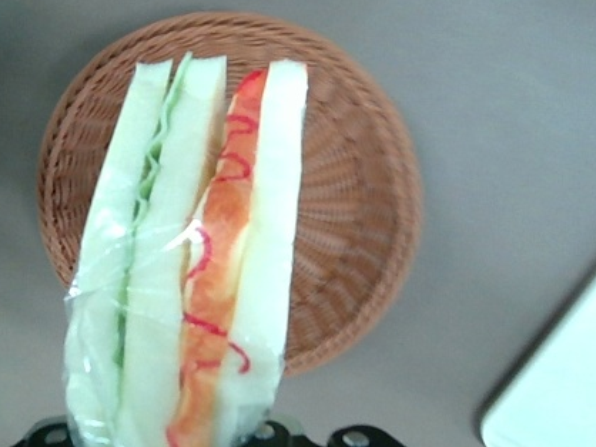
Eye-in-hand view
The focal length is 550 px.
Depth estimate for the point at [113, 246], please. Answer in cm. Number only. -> 11.6
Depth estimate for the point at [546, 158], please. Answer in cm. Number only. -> 45.4
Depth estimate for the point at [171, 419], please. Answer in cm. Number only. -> 10.2
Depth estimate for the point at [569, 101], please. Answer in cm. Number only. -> 44.0
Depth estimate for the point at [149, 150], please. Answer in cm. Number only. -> 12.9
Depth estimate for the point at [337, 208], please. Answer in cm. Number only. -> 45.7
